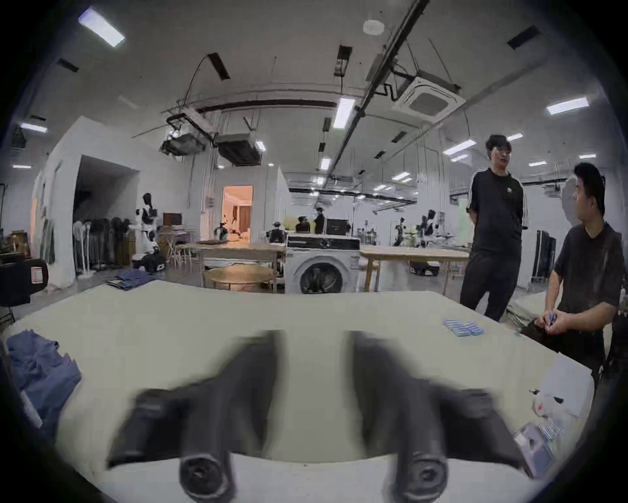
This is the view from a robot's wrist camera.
Q: Distance from camera to the spot at (283,141): does it exceed 4.5 metres? Answer yes or no.
A: yes
Q: Distance from camera to the spot at (225,252): does it exceed 1.9 metres? Answer yes or no.
A: no
Q: Distance from camera to the spot at (167,175): does it exceed 3 metres? Answer yes or no.
A: yes
